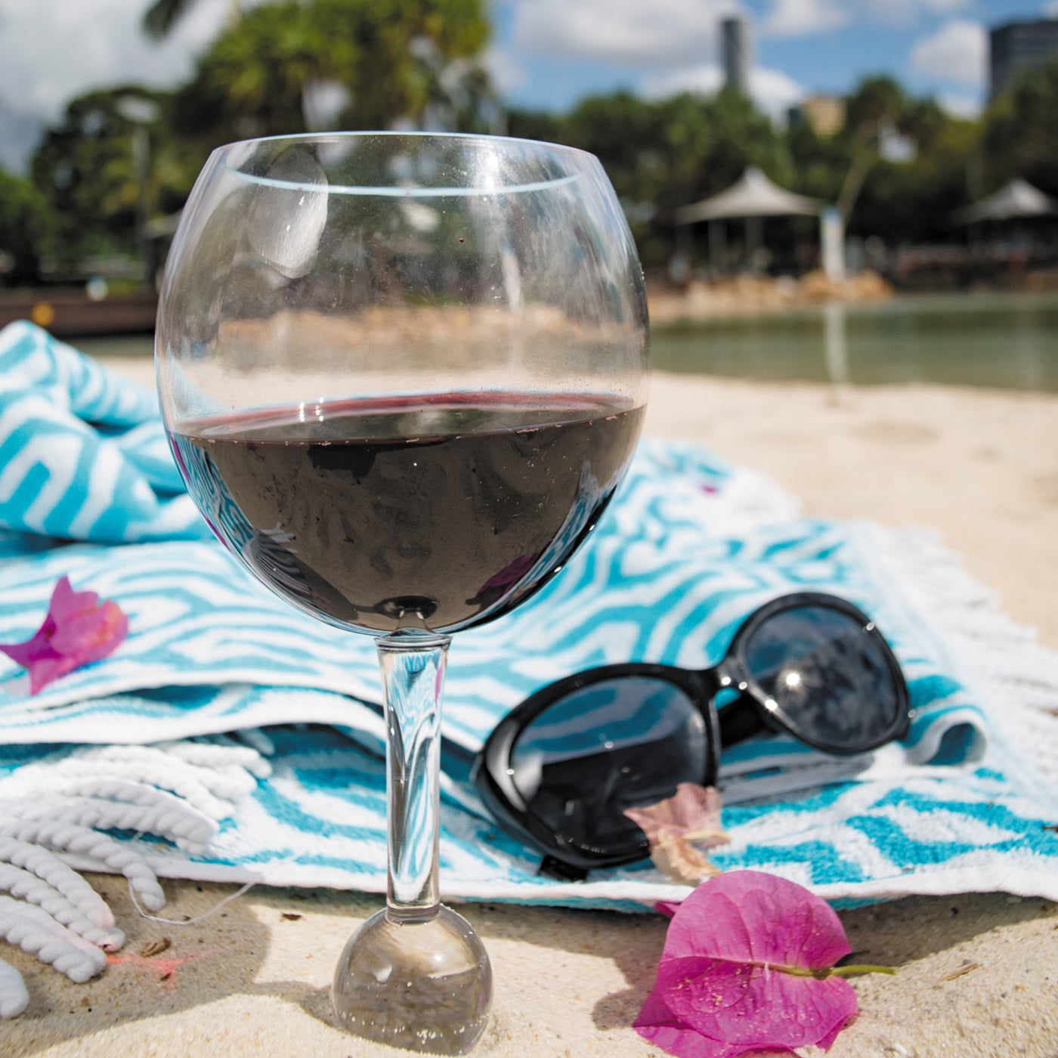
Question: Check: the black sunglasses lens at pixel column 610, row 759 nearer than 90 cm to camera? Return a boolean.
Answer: true

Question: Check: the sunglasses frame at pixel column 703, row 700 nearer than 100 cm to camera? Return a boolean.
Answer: true

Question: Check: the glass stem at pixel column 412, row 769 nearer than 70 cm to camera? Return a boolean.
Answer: true

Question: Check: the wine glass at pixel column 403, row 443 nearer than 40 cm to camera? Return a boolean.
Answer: true

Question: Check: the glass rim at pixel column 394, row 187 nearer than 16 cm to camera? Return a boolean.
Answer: false

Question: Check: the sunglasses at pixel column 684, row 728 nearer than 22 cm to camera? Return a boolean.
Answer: false

